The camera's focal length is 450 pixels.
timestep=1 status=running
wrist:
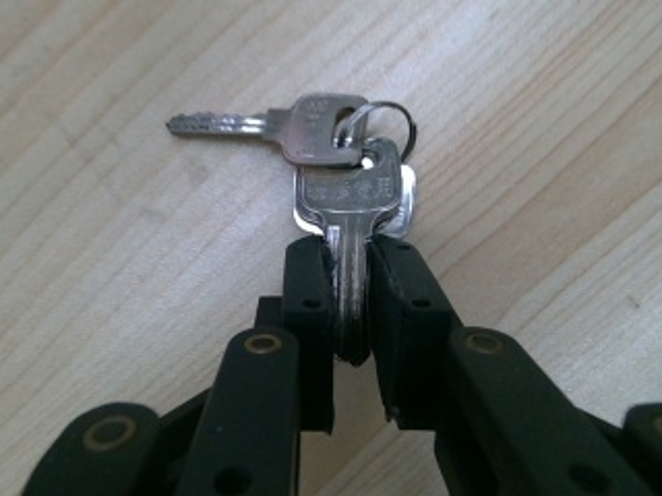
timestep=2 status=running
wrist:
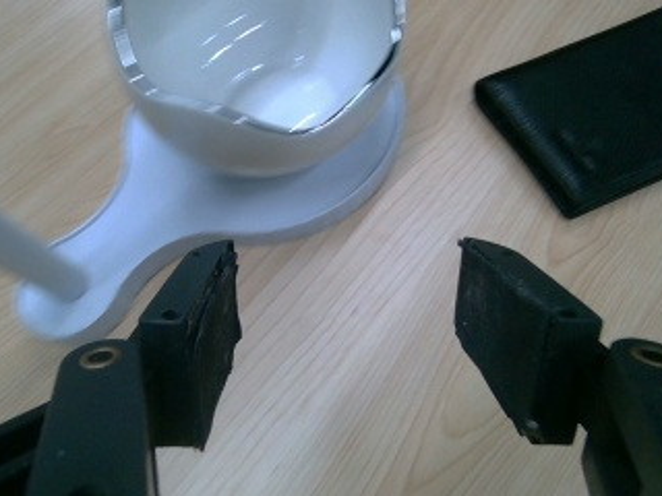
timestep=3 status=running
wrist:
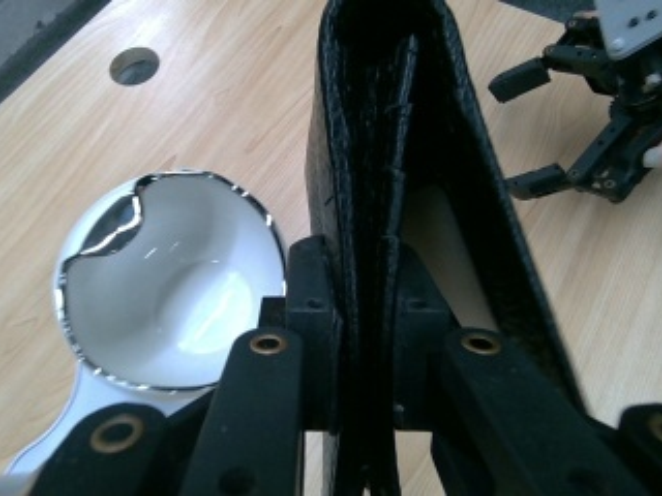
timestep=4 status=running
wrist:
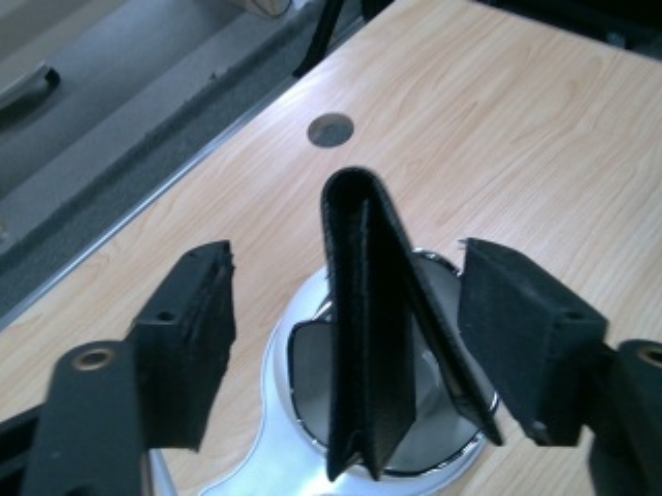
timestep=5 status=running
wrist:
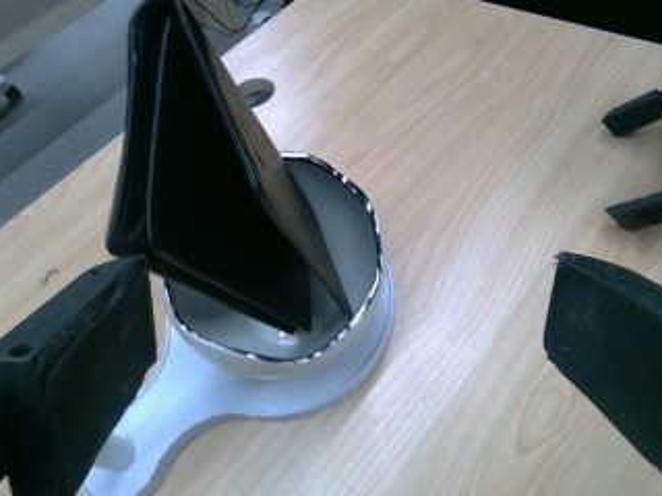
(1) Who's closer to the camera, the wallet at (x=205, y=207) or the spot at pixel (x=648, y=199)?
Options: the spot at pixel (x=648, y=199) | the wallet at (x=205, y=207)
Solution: the wallet at (x=205, y=207)
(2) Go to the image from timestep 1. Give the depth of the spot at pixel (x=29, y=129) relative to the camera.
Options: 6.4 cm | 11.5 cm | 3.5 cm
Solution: 11.5 cm
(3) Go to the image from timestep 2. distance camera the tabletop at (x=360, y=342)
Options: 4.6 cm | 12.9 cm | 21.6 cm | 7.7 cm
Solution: 21.6 cm
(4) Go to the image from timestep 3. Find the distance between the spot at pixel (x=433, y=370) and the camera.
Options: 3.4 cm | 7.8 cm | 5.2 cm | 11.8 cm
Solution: 7.8 cm
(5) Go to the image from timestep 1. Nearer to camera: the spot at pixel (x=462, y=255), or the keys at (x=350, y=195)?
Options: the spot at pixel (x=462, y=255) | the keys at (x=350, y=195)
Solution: the keys at (x=350, y=195)
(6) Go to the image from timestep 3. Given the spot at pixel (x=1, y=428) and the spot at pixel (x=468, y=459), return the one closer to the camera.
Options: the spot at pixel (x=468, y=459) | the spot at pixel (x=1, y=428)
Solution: the spot at pixel (x=468, y=459)
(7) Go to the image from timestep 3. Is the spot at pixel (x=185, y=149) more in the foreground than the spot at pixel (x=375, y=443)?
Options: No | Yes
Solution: No
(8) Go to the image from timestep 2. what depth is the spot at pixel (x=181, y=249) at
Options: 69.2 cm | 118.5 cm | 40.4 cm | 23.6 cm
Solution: 23.6 cm
